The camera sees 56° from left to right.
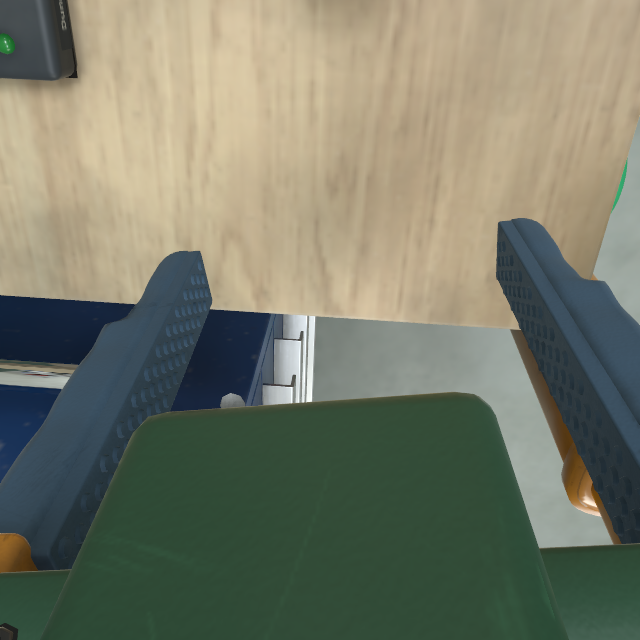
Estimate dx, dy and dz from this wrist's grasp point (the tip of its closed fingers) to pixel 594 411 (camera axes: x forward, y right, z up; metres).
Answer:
(-0.072, 0.036, -0.031)

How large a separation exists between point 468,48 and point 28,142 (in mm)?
263

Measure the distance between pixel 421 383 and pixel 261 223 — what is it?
1.21 metres

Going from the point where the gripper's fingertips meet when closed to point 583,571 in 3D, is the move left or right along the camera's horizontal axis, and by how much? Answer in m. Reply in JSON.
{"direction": "right", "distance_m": 0.018}

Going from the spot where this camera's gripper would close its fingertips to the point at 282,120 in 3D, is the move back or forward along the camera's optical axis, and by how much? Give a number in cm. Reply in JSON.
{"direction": "forward", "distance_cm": 17.9}

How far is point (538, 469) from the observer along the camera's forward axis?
1646 mm

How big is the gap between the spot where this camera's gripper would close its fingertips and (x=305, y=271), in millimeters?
228

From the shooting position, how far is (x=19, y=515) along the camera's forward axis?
0.09m

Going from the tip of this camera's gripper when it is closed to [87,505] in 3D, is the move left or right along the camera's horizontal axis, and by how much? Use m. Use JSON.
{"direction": "left", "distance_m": 0.044}

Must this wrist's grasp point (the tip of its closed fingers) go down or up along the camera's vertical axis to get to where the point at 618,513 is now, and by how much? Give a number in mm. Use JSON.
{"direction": "down", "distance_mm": 45}

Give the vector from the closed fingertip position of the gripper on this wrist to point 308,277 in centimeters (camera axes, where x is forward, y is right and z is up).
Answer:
(22.9, -1.6, 1.2)

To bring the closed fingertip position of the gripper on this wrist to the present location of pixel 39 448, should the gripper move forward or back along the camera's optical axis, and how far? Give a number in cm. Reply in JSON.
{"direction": "back", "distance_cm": 6.8}

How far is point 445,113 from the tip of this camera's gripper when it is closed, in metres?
0.21

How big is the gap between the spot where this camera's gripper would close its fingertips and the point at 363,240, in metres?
0.22

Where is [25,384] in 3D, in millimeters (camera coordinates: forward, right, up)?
(463, -228, -50)

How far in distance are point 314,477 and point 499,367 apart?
59.68 inches

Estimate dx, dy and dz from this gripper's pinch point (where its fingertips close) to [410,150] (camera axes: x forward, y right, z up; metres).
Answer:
(0.183, 0.045, 0.083)

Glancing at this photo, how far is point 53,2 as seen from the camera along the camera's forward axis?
0.997ft

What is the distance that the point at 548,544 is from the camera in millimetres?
1790

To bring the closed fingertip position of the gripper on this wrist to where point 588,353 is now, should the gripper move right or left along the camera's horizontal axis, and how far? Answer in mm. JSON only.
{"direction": "right", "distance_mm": 39}
